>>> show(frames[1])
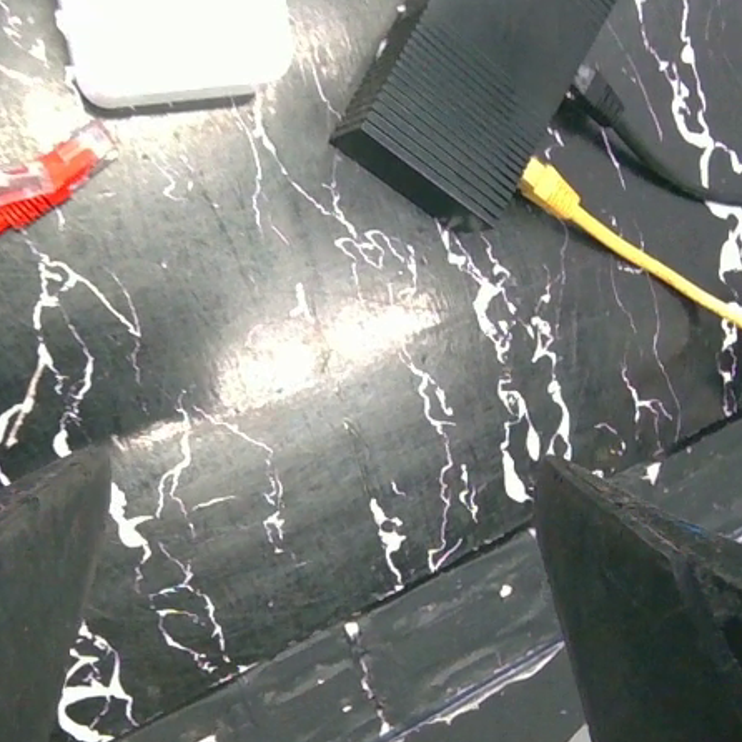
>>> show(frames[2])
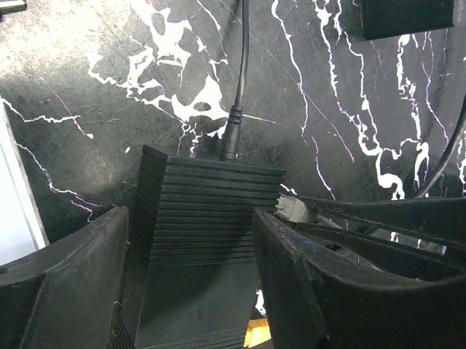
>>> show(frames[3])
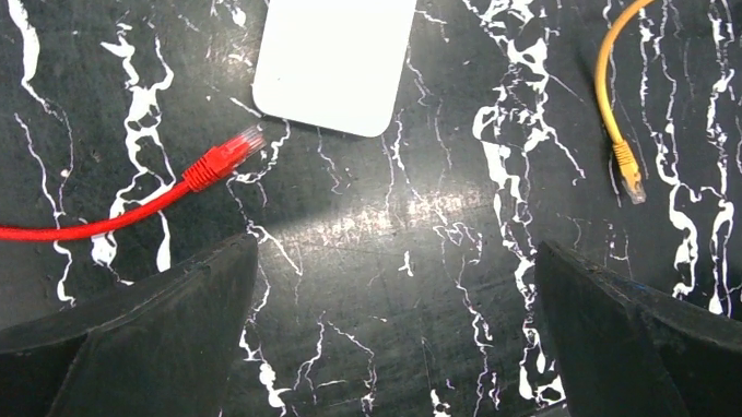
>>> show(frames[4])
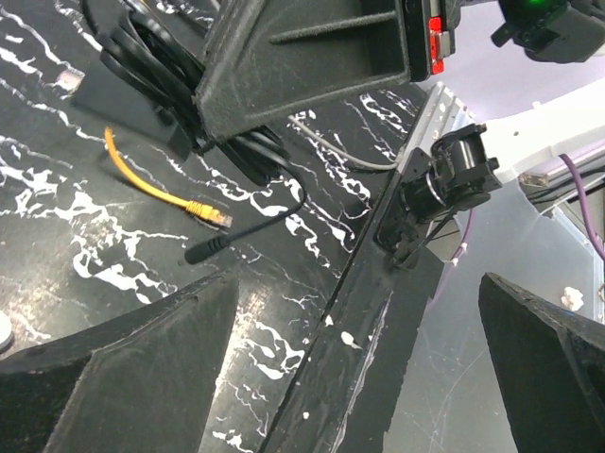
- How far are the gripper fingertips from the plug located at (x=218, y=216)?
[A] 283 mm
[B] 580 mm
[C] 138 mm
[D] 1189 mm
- [A]
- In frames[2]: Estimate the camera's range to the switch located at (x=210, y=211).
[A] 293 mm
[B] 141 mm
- [B]
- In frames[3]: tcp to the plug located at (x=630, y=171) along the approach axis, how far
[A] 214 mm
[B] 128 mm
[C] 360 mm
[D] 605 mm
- [B]
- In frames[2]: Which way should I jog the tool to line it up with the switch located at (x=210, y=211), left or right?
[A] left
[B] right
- [B]
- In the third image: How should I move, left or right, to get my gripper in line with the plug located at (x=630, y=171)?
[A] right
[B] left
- [A]
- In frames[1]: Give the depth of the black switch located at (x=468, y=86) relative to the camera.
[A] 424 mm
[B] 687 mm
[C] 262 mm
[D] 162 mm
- [C]
